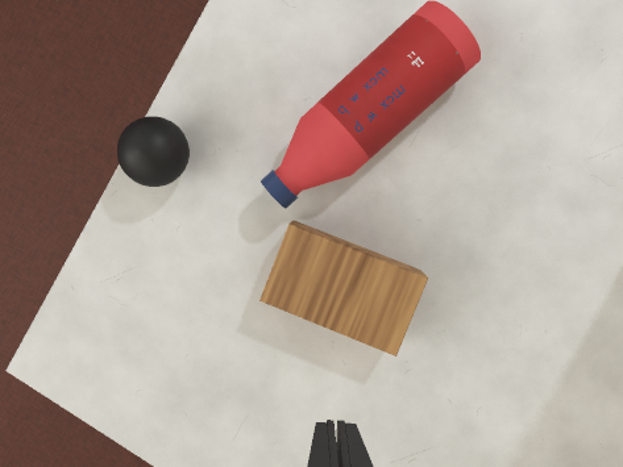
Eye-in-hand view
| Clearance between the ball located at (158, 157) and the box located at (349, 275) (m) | 0.096 |
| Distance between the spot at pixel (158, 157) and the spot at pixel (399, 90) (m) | 0.184 |
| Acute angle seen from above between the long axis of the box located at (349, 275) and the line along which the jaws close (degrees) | 20 |
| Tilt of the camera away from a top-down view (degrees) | 6 |
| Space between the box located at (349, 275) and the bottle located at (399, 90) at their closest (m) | 0.011 |
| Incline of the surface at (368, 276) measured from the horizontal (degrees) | 0 |
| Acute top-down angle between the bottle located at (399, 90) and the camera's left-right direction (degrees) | 42 |
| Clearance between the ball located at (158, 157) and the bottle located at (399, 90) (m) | 0.062 |
